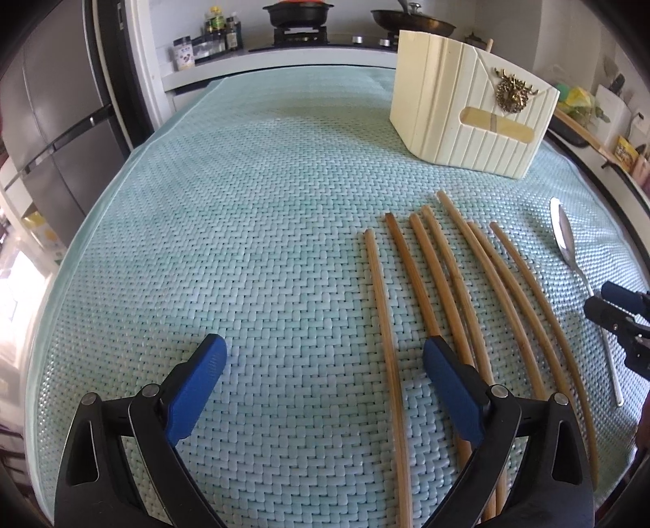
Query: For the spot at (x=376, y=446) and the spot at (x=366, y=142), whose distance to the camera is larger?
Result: spot at (x=366, y=142)
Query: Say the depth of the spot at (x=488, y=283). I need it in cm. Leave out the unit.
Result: 13.2
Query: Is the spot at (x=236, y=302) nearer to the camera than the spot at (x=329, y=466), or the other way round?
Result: spot at (x=329, y=466)
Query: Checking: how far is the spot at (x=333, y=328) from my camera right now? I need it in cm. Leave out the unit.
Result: 12.1
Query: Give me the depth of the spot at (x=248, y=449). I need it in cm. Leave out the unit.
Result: 8.5
